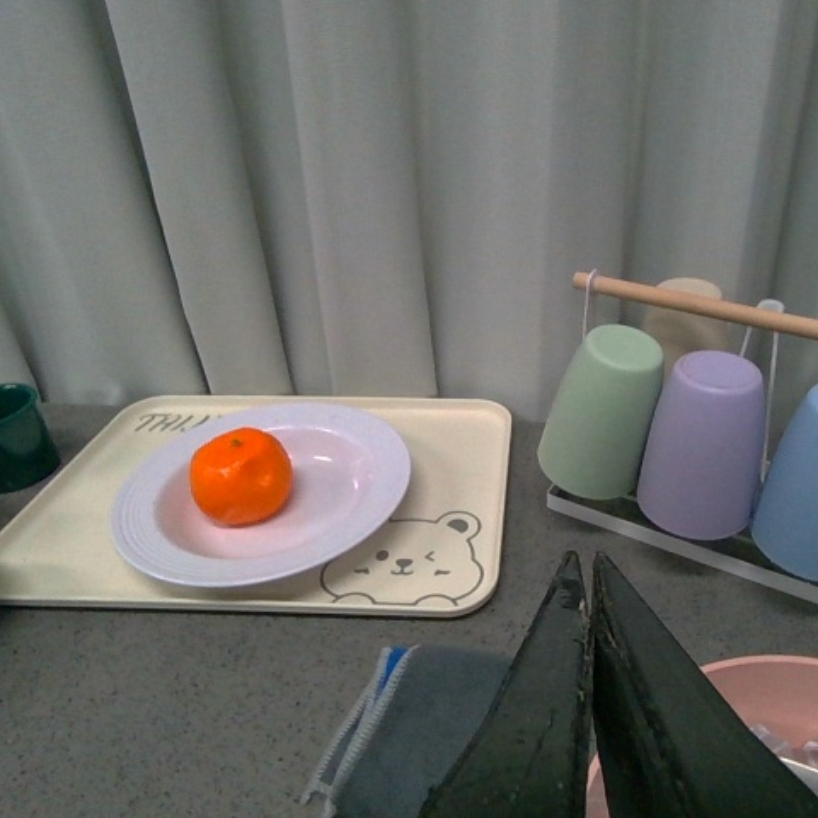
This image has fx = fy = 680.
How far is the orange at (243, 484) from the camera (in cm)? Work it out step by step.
Physical size: about 7.1 cm
Opposite edges: (230, 432), (252, 521)
Apparent size = sqrt((252 - 230)^2 + (521 - 432)^2) = 92 px
Depth = focal length * physical size / apparent size = 680 * 7.1 / 92 = 52.5 cm
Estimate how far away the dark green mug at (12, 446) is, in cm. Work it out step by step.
Physical size: about 9.2 cm
Opposite edges: (12, 384), (12, 489)
Apparent size = 489 - 384 = 105 px
Depth = focal length * physical size / apparent size = 680 * 9.2 / 105 = 59.6 cm
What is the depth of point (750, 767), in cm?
6.2
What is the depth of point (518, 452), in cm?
63.0
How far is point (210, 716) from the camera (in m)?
0.393
